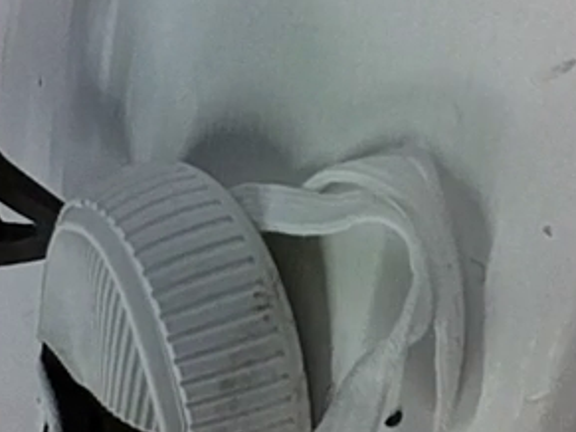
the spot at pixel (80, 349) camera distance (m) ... 0.146
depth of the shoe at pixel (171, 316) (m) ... 0.124
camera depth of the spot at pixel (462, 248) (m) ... 0.112
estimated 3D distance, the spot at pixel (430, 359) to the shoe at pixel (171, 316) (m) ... 0.048
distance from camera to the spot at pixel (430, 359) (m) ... 0.118
